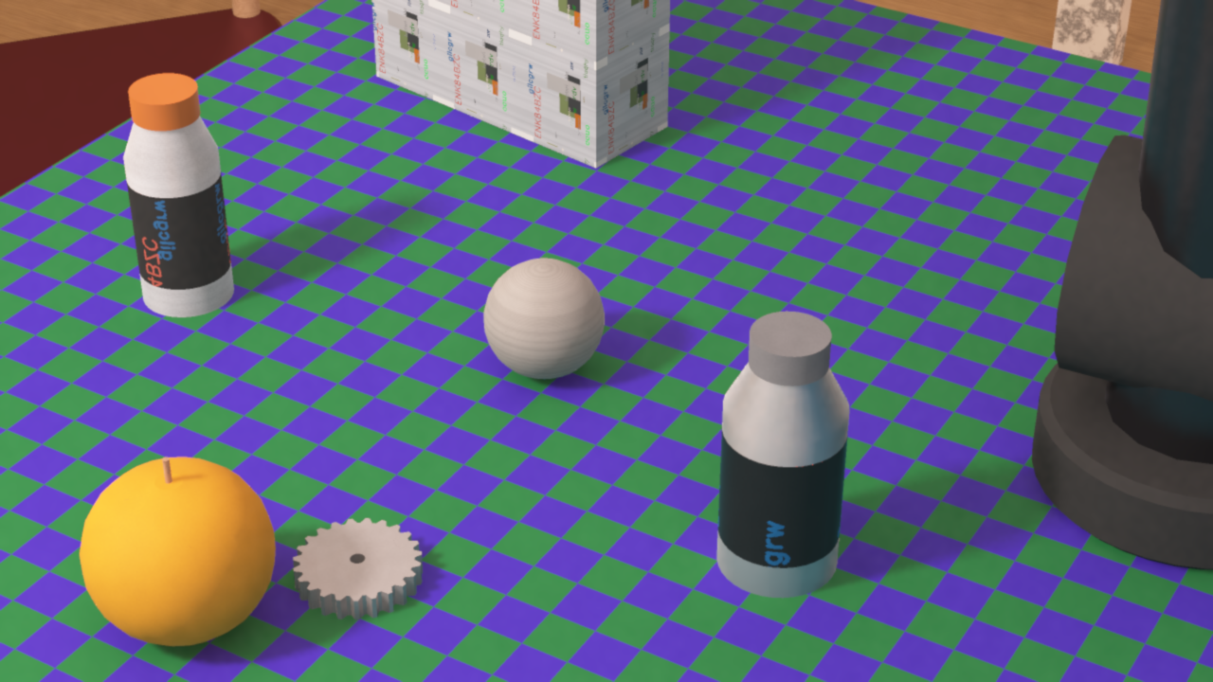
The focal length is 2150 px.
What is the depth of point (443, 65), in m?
1.150
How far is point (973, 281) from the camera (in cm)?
101.9
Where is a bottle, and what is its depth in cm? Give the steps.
Position in the image: (176, 200)
Endpoints: (161, 74), (191, 316)
Size in pixels = √((191 − 161)² + (316 − 74)²) = 244 px
Actual size ≈ 11.3 cm
Depth = focal length × actual size / size in pixels = 2150 × 11.3 / 244 = 99.6 cm
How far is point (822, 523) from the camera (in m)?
0.816
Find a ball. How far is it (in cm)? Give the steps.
Position in the image: (544, 318)
Endpoints: (484, 318), (604, 318)
Size in pixels = 604 − 484 = 120 px
Actual size ≈ 5.2 cm
Depth = focal length × actual size / size in pixels = 2150 × 5.2 / 120 = 93.2 cm
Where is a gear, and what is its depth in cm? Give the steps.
Position in the image: (357, 568)
Endpoints: (294, 573), (422, 565)
Size in pixels = √((422 − 294)² + (573 − 565)²) = 128 px
Actual size ≈ 4.9 cm
Depth = focal length × actual size / size in pixels = 2150 × 4.9 / 128 = 82.3 cm
